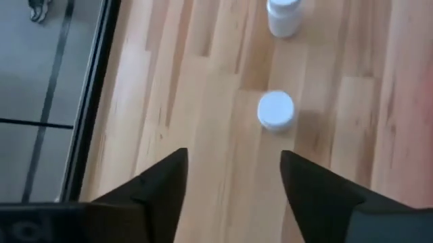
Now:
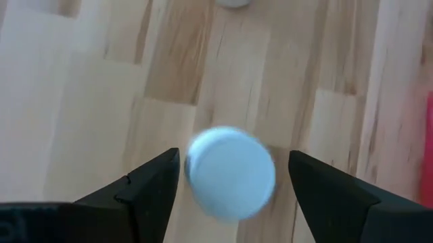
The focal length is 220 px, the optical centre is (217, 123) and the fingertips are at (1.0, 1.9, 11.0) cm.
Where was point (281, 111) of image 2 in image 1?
[318, 90]
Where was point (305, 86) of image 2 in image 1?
[333, 75]
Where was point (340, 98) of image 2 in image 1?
[360, 80]
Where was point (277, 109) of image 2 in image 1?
[314, 89]
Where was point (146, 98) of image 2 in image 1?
[240, 90]
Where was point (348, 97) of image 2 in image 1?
[367, 79]
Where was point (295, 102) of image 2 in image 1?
[327, 85]
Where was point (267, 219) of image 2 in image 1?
[312, 152]
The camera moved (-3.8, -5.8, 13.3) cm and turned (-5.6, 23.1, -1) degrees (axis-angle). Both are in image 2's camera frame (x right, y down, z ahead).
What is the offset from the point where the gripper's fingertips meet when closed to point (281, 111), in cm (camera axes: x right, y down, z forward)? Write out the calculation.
Same point in image 1: (318, 90)
Lens distortion: small
Without the rotation = (318, 90) rotated by (5.6, -23.1, 1) degrees = (224, 72)
Shift in x = 224 - 281 = -57 px
Pixels from centre = 224 - 217 = 7 px
Depth = (focal length * move right - pixels from centre * move ahead) / shift = (220 * (-3.8) - 7 * 13.3) / (-57) = (-836 - 93.1) / (-57) = -929.1 / (-57) = 16.3 cm
Right of the camera = (x - centre x) * depth / focal length = (281 - 217) * 16.3 / 220 = 4.7 cm
Down from the camera = (y - centre y) * depth / focal length = (111 - 123) * 16.3 / 220 = -0.9 cm
From the fingertips = (right, down, depth) - fingertips = (4.7, -0.9, 16.3) - (1.0, 1.9, 11.0) = (3.7, -2.8, 5.3) cm
Between the fingers? no
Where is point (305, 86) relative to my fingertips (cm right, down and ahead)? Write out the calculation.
Same point in image 1: (333, 75)
Lens distortion: small
Without the rotation = (333, 75) rotated by (5.6, -23.1, 1) degrees = (237, 60)
Shift in x = 237 - 305 = -68 px
Pixels from centre = 237 - 217 = 20 px
Depth = (focal length * move right - pixels from centre * move ahead) / shift = (220 * (-3.8) - 20 * 13.3) / (-68) = (-836 - 266) / (-68) = -1102 / (-68) = 16.2 cm
Right of the camera = (x - centre x) * depth / focal length = (305 - 217) * 16.2 / 220 = 6.5 cm
Down from the camera = (y - centre y) * depth / focal length = (86 - 123) * 16.2 / 220 = -2.7 cm
From the fingertips = (right, down, depth) - fingertips = (6.5, -2.7, 16.2) - (1.0, 1.9, 11.0) = (5.5, -4.6, 5.2) cm
Between the fingers? no
